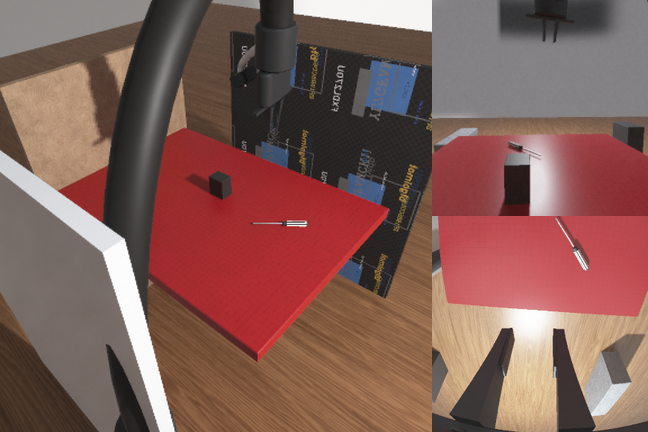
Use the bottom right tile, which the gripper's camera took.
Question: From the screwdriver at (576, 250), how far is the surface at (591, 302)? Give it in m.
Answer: 0.142m

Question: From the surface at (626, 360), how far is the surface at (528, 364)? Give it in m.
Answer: 0.941m

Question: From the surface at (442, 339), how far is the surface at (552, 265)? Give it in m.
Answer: 1.375m

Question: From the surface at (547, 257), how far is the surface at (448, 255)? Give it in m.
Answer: 0.235m

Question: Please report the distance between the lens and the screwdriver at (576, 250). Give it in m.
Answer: 0.318m

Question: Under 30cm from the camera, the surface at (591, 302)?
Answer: no

